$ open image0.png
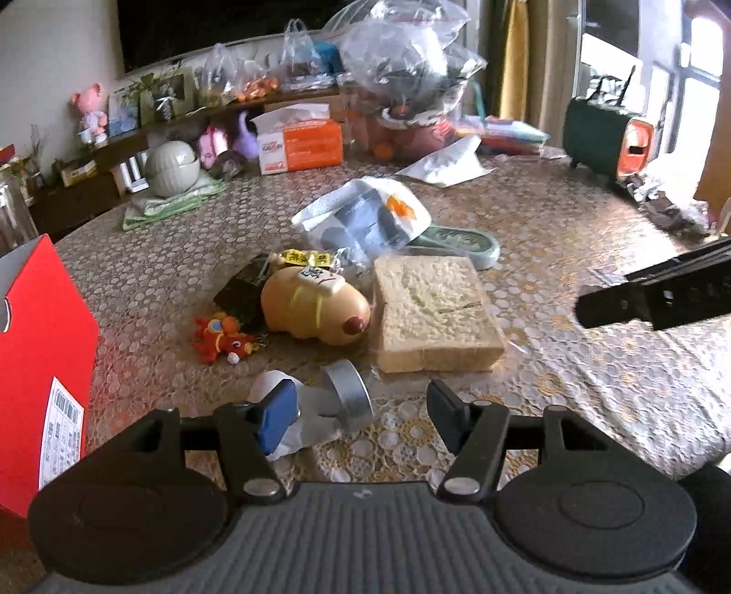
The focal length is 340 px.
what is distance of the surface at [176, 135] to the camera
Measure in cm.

Around 154.7 cm

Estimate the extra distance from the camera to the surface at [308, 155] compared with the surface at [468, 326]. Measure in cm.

Around 27.6 cm

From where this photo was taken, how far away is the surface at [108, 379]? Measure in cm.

Around 21.2 cm

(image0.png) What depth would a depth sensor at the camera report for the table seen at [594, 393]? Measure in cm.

Around 19.1 cm

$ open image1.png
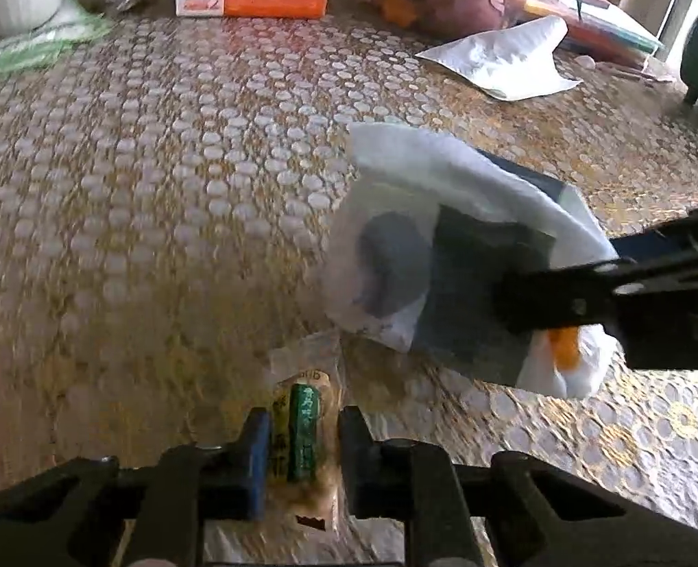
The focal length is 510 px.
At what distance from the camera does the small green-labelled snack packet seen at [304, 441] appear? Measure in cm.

Around 13.3 cm

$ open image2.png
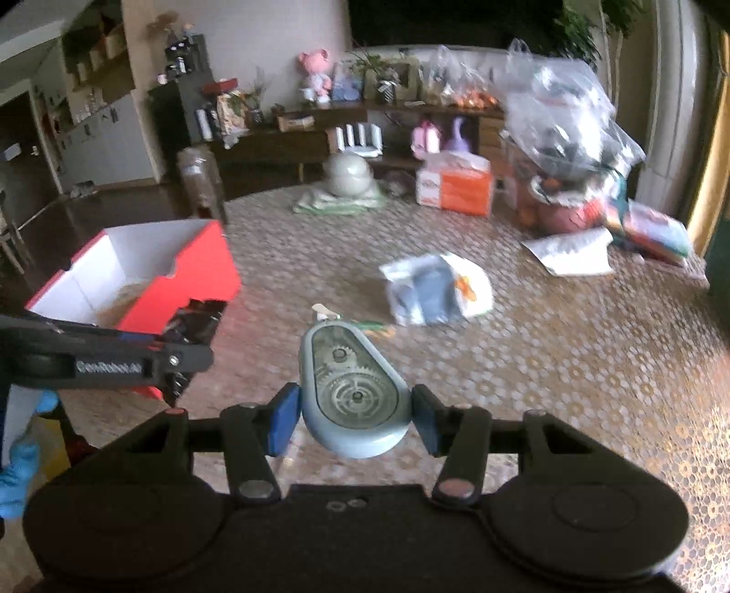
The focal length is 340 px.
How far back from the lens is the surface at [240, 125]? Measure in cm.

Around 212.9 cm

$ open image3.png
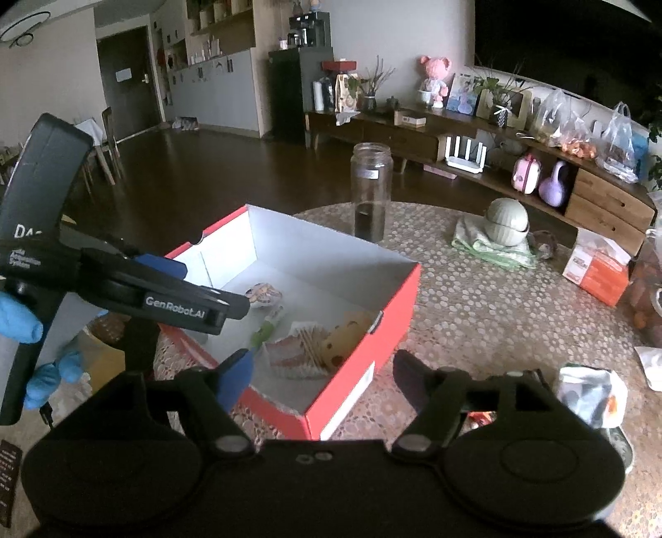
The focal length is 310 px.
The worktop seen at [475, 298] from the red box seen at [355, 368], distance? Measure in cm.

Around 26.9 cm

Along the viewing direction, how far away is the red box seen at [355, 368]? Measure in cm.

Around 26.3 cm

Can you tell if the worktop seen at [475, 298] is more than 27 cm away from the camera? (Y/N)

Y

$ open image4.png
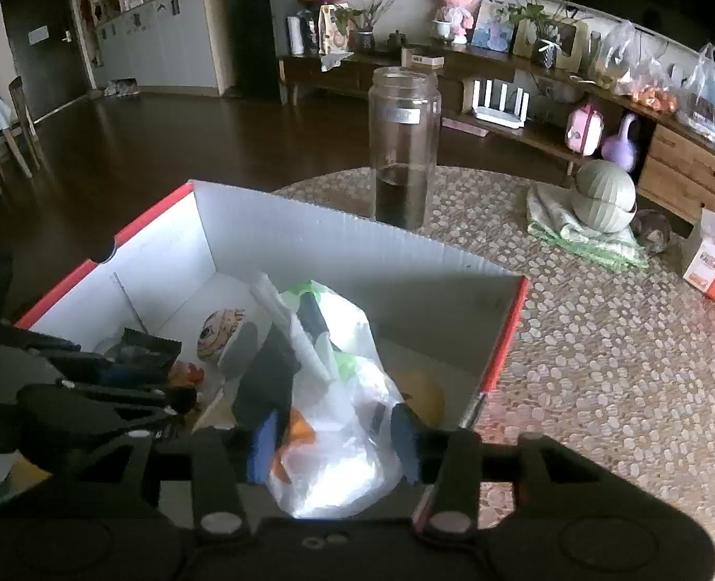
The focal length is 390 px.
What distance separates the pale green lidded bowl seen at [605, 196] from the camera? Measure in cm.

Around 38.3 cm

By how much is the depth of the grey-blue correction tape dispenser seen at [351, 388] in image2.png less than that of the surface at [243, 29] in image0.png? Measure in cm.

110.7 cm

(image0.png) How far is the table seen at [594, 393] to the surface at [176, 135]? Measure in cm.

Around 207.4 cm

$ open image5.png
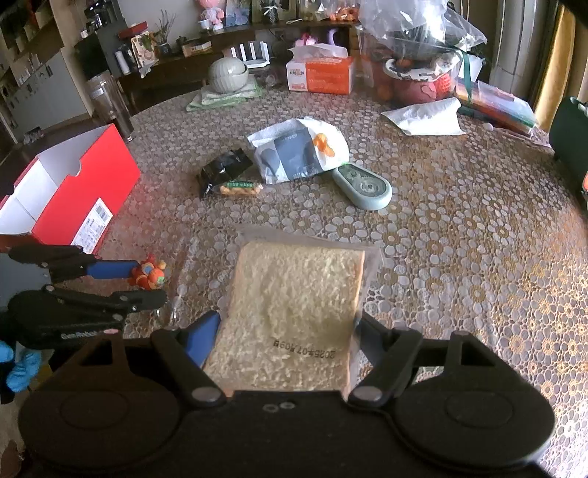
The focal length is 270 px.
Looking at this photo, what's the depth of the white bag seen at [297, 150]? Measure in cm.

Around 31.6 cm

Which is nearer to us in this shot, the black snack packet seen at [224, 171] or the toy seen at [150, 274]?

The toy

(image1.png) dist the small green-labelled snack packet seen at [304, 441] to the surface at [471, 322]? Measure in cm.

Around 6.7 cm

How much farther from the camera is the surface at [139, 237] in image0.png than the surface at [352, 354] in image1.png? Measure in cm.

18.7 cm

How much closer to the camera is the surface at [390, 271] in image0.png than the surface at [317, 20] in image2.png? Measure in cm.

128.2 cm

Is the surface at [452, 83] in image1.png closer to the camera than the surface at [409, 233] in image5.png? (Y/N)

N

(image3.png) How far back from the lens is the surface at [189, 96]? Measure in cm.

Around 342.3 cm

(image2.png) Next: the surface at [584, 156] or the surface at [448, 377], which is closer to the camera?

The surface at [448, 377]

